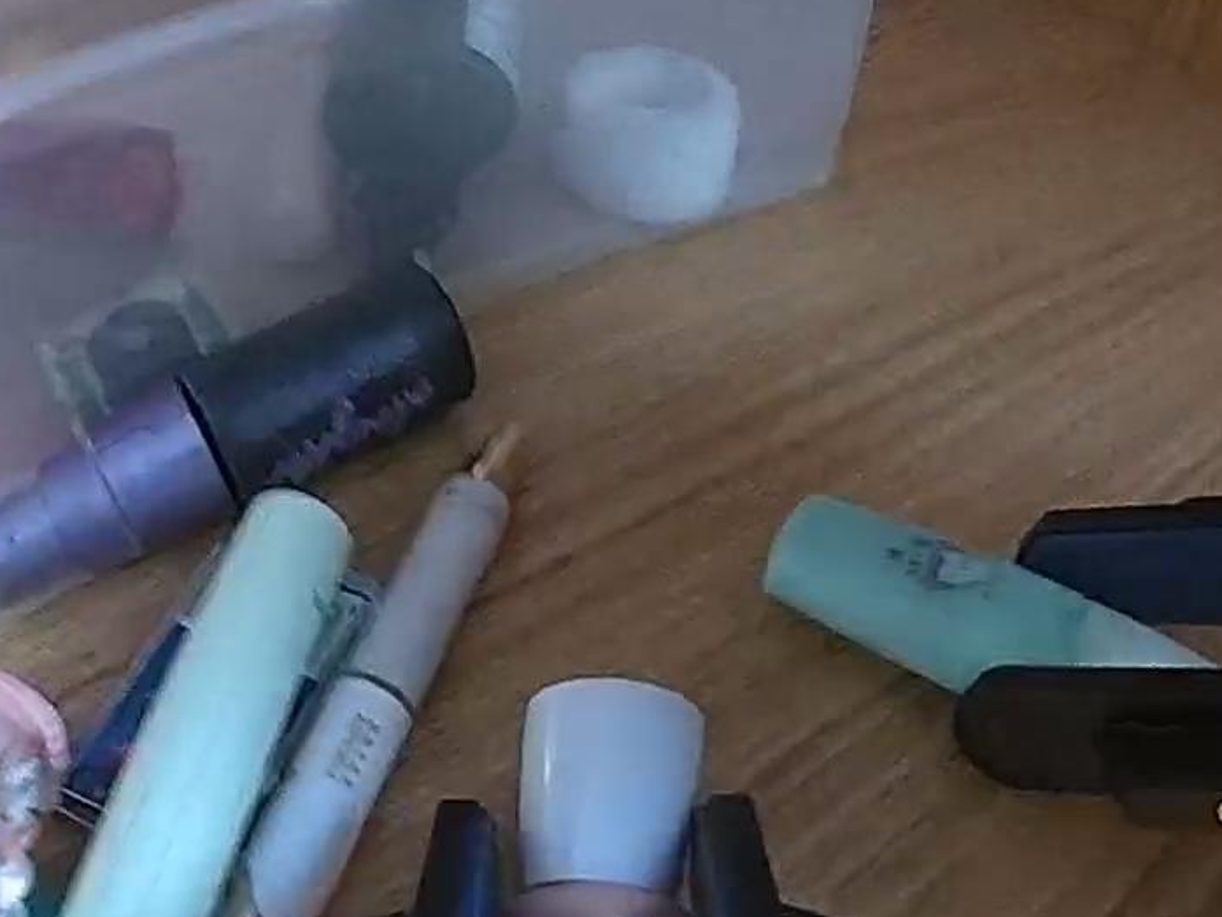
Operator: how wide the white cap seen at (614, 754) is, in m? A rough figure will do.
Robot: 0.02 meters
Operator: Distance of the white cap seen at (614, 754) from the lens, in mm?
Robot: 115 millimeters
